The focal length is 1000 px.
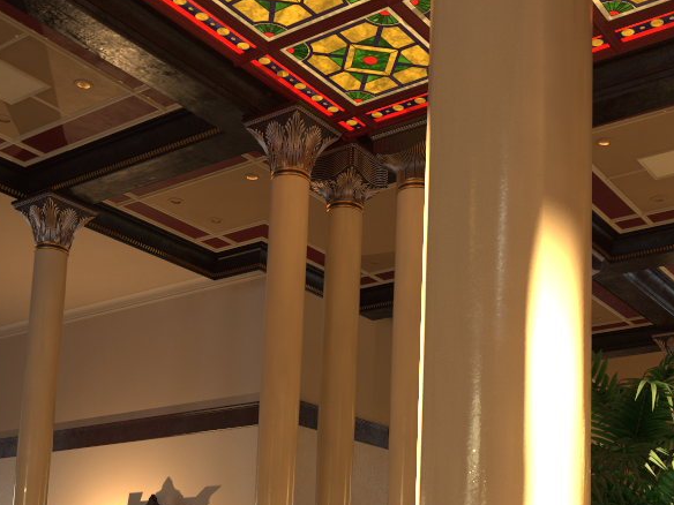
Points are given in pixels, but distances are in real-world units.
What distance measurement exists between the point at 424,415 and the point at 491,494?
240 mm

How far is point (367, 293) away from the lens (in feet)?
48.8

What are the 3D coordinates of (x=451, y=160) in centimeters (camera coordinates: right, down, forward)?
(23, -18, 210)

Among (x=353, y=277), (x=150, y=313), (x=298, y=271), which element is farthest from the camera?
(x=150, y=313)

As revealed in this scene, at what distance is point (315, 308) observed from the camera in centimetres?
1424

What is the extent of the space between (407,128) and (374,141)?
380 millimetres

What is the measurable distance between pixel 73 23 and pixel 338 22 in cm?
206

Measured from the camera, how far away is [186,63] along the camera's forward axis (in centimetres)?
907

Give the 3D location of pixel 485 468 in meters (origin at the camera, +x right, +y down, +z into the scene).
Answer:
(0.28, 0.40, 1.83)

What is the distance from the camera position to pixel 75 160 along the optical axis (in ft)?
36.8

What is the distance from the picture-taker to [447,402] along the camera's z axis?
1920 millimetres

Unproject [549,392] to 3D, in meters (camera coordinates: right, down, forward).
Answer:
(0.41, 0.26, 1.88)

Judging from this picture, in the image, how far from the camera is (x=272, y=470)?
845 centimetres

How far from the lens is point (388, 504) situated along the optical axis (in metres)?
8.60

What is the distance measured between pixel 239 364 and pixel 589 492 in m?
12.4

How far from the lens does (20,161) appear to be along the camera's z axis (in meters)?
11.5

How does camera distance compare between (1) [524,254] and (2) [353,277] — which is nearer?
(1) [524,254]

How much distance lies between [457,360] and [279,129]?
770 centimetres

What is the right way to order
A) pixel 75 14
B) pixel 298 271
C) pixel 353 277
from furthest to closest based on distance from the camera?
pixel 353 277
pixel 298 271
pixel 75 14

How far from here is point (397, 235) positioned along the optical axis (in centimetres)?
949

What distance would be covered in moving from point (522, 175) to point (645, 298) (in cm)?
1251

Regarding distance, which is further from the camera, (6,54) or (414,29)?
(6,54)

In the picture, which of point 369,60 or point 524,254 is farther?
point 369,60
